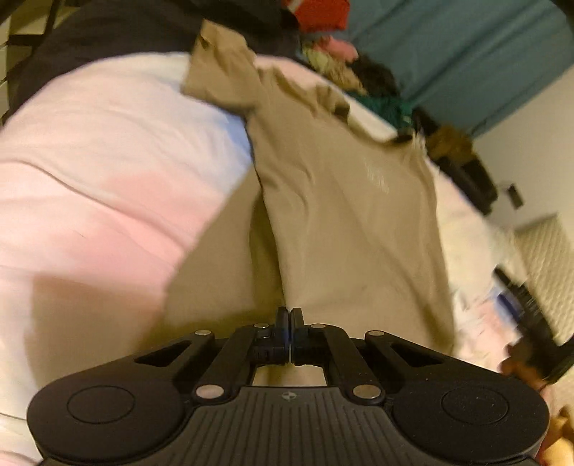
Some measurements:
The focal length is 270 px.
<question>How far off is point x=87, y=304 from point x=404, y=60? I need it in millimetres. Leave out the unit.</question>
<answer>1951</answer>
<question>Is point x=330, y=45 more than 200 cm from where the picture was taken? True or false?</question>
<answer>False.</answer>
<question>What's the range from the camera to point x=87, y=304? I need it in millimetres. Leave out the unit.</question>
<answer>142</answer>
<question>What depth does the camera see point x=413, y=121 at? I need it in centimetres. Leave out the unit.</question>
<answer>127.7</answer>
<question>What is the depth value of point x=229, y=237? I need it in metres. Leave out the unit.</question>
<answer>0.228</answer>
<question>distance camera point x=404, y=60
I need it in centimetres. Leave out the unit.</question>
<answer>130.2</answer>
